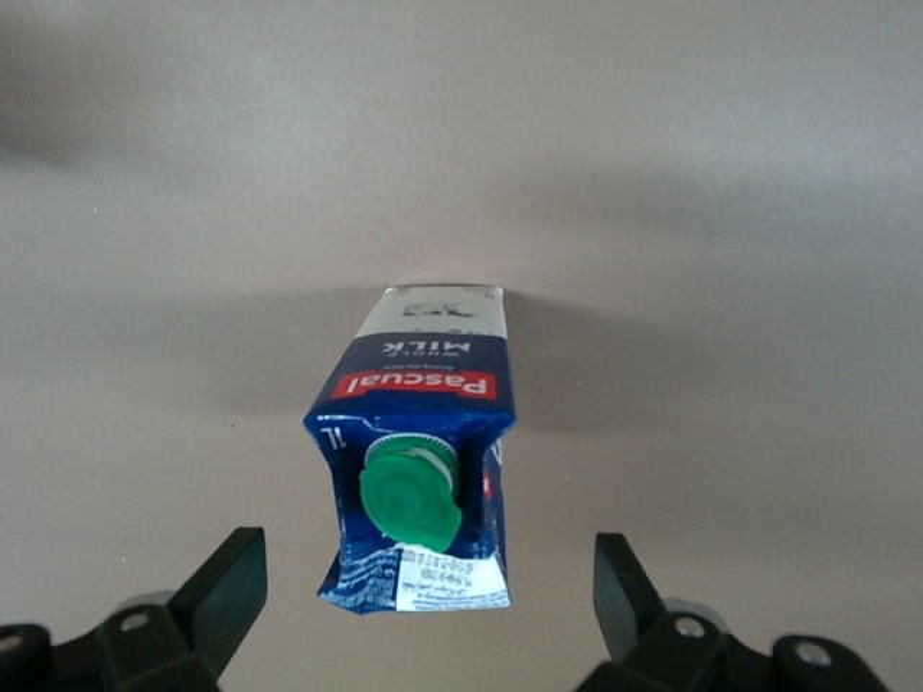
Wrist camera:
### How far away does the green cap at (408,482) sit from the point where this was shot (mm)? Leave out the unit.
168

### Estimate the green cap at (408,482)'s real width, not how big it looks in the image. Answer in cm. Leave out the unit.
2.9

